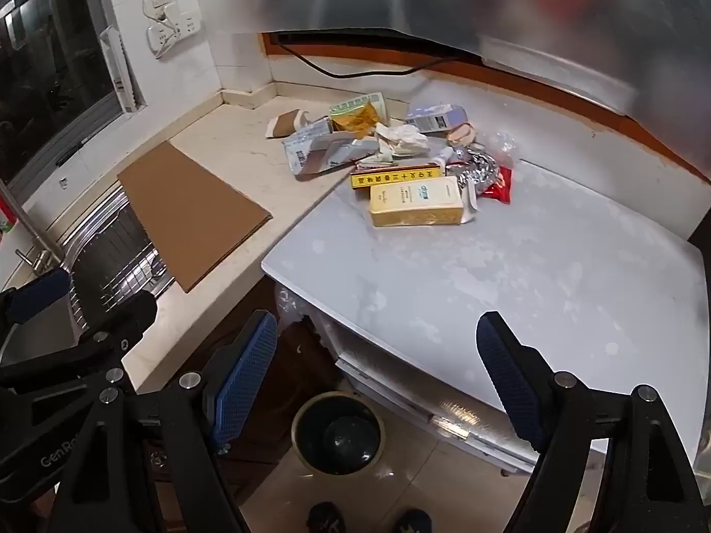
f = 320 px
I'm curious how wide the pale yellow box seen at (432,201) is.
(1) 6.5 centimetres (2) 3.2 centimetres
1

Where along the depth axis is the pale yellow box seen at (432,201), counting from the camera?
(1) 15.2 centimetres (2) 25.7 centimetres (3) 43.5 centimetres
3

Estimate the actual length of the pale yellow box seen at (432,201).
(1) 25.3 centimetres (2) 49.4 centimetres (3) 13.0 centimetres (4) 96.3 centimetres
3

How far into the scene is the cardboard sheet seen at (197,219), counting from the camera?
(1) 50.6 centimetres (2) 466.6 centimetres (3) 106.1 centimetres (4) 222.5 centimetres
1

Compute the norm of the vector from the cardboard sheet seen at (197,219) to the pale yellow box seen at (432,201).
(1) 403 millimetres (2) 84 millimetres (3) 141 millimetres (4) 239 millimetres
1

